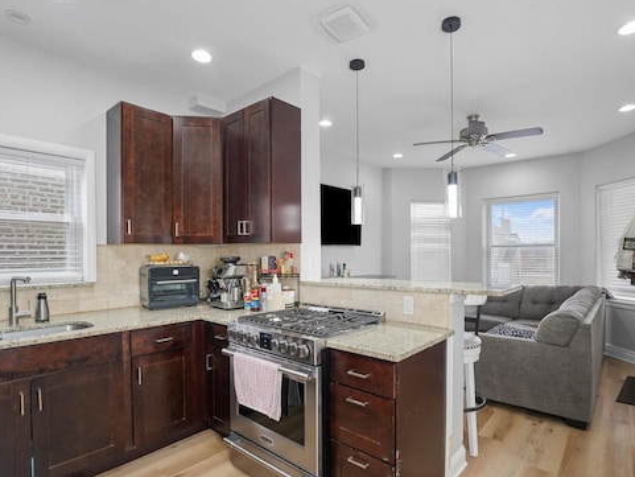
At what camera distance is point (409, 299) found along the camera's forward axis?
2.30 meters

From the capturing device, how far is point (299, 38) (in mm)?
2675

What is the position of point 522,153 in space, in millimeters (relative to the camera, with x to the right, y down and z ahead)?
(3099, -1269, 5503)

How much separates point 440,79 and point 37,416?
370cm

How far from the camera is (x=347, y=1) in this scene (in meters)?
2.28

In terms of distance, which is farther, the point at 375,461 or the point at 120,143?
the point at 120,143

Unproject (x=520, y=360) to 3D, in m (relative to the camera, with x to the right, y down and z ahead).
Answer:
(1.72, 1.02, 3.00)

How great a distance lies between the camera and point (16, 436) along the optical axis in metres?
2.03

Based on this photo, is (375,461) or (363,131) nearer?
(375,461)

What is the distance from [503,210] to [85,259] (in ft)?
19.4

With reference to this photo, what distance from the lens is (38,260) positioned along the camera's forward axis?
2.81 m

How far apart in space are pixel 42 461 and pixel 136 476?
51 cm

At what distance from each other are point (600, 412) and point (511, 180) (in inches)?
156

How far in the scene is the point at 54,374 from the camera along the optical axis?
2162 millimetres

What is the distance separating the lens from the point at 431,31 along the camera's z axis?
100 inches

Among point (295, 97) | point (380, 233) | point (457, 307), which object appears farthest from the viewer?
point (380, 233)

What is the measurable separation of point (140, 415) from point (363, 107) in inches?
131

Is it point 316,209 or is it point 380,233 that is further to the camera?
point 380,233

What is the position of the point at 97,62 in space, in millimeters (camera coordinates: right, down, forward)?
(-1665, -1329, 3007)

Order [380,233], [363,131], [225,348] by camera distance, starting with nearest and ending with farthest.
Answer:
[225,348] → [363,131] → [380,233]

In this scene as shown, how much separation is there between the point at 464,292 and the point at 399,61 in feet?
6.34

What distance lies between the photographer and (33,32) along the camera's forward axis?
2.65 meters

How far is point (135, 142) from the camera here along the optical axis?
9.55 ft
